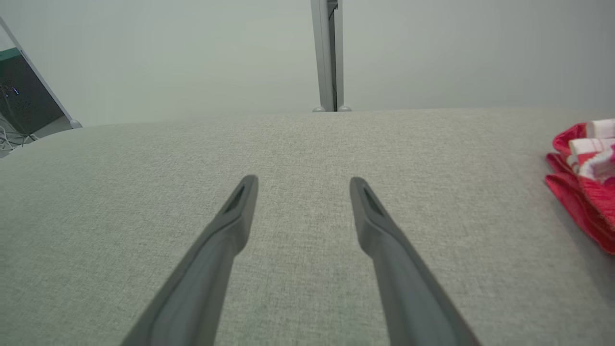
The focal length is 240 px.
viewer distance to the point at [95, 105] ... 80.7 centimeters.
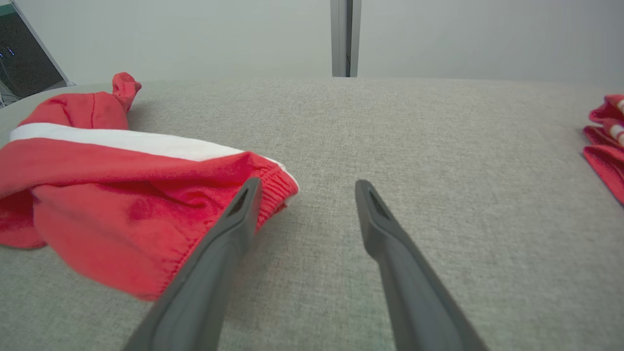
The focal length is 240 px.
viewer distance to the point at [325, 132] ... 21.0 centimeters.
